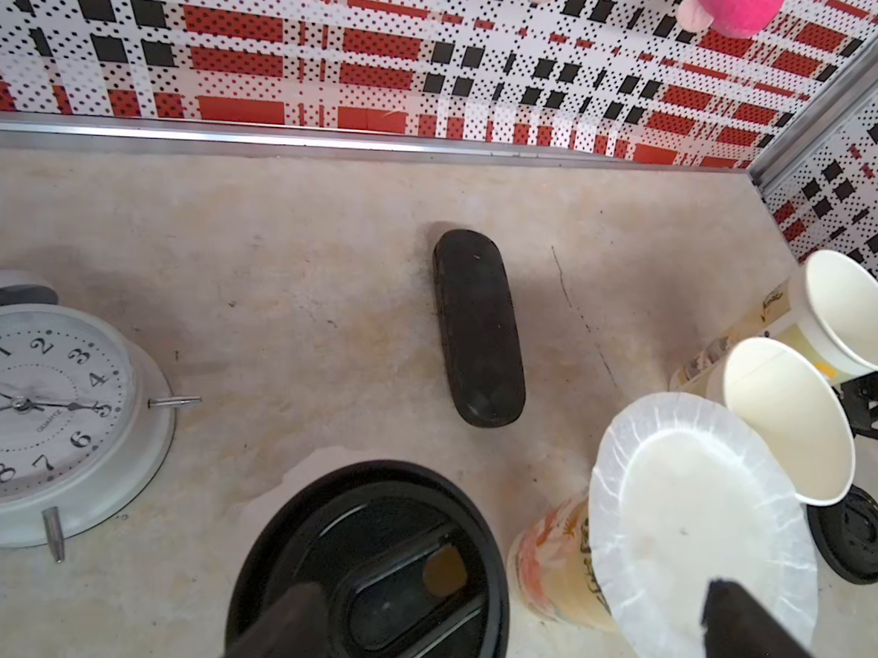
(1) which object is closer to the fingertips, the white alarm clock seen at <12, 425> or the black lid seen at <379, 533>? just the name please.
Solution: The black lid
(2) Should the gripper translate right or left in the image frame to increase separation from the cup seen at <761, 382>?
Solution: Left
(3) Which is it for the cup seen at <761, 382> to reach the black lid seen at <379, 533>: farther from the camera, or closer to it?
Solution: Closer
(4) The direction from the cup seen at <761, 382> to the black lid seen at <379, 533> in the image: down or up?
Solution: Down
